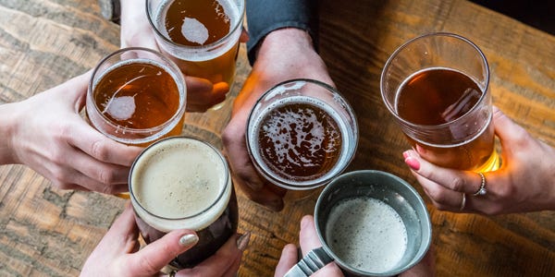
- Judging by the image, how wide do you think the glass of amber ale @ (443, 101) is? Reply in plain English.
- 84 mm wide.
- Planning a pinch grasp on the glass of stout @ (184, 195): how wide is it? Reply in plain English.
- Approximately 83 mm.
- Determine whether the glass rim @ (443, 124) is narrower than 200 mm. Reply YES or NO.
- YES
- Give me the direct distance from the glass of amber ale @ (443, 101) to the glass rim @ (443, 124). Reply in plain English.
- Best guess: 45 mm.
